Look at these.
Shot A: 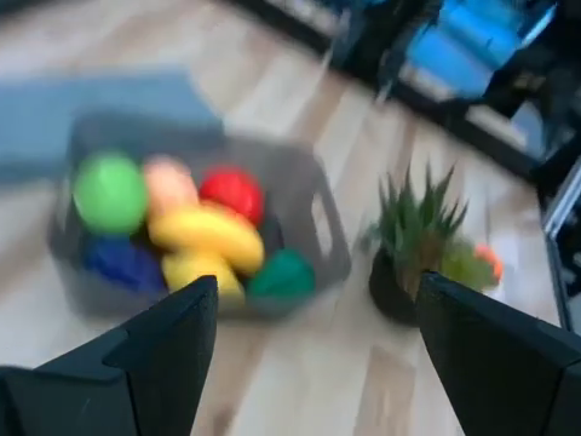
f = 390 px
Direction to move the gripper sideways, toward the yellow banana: left.
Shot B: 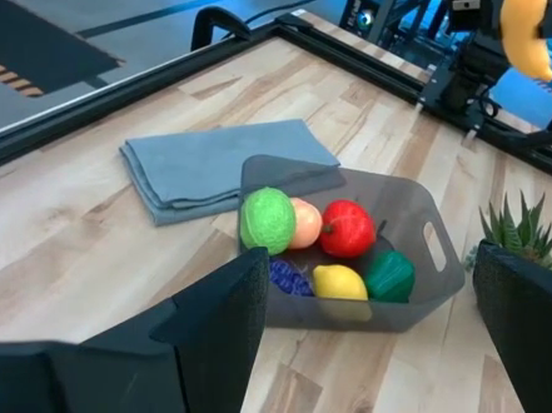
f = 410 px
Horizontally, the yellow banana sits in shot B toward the right.
